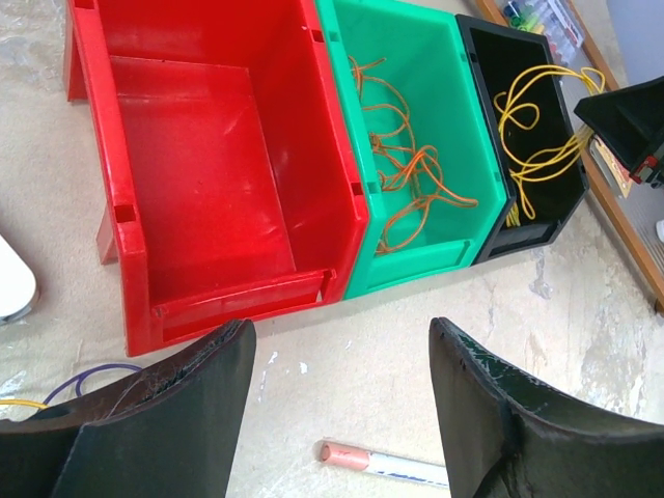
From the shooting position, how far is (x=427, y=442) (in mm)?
323

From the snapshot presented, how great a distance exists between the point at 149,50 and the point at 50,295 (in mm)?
147

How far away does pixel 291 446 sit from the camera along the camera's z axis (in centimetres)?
27.1

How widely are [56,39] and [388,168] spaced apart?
0.727 feet

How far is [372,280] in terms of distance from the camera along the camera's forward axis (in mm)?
278

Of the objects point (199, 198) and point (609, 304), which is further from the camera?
point (609, 304)

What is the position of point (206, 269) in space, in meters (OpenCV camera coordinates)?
(-0.073, 0.012, 0.268)

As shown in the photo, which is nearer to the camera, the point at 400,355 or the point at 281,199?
the point at 281,199

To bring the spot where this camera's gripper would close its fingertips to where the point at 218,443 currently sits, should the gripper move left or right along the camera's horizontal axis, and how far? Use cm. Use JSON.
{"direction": "left", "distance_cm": 3.1}

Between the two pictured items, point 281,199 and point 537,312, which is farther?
point 537,312

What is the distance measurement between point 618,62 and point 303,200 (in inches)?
25.00

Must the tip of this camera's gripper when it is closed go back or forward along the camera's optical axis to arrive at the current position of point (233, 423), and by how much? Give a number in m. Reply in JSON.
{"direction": "back", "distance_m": 0.022}

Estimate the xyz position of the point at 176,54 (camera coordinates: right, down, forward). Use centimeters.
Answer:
(-9.3, -11.7, 27.6)

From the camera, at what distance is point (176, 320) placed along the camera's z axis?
0.214 meters

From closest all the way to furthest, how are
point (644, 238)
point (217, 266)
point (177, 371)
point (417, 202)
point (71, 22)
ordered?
point (177, 371) → point (71, 22) → point (217, 266) → point (417, 202) → point (644, 238)

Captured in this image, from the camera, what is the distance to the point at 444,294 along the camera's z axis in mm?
363

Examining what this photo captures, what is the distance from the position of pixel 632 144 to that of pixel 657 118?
2.3 cm

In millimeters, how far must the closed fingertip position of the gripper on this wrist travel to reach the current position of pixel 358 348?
168

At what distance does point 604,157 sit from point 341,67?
396mm

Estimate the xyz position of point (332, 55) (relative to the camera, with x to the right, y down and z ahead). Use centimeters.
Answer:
(0.1, -10.7, 24.8)

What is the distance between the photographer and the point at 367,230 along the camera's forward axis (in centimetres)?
24.3

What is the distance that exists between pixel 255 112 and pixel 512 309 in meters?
0.281

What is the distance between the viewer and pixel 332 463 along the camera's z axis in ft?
0.907

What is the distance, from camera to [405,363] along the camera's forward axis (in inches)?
12.88

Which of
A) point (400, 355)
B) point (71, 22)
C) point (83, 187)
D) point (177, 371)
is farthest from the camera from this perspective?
point (400, 355)

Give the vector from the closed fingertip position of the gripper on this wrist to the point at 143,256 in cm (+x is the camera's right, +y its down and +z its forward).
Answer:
(-7.6, -2.3, 3.2)

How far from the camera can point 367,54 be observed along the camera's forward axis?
32.1 cm
